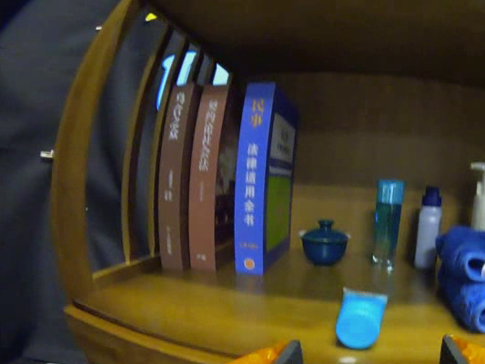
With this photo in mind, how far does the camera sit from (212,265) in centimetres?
37.2

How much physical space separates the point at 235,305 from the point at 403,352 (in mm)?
155

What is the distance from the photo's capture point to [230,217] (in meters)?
0.410

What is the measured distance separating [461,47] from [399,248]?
0.379m

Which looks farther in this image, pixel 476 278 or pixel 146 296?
pixel 146 296

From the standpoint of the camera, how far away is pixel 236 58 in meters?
0.476

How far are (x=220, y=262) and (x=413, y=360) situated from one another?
28.2 cm

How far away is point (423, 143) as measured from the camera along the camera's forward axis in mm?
426

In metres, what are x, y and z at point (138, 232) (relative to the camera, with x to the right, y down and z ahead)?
(-0.133, 0.062, 0.348)

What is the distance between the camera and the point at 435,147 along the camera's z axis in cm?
41.7

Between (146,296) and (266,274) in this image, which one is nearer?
(146,296)

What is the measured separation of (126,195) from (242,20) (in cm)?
27.5

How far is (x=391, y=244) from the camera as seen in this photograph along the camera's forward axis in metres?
0.360

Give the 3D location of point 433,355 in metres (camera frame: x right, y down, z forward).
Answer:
(0.114, 0.132, 0.133)

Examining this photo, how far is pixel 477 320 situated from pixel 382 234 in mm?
225

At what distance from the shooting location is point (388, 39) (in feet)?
1.088

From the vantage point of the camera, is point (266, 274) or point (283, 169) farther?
point (283, 169)

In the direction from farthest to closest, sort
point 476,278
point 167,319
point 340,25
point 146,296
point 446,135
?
point 446,135
point 340,25
point 146,296
point 167,319
point 476,278

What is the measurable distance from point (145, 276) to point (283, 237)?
22.7 centimetres

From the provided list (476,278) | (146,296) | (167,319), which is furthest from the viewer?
(146,296)

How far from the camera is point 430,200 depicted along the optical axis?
342mm

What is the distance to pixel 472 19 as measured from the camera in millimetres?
216

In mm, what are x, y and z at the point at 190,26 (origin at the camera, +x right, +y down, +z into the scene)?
(-101, -244, 364)
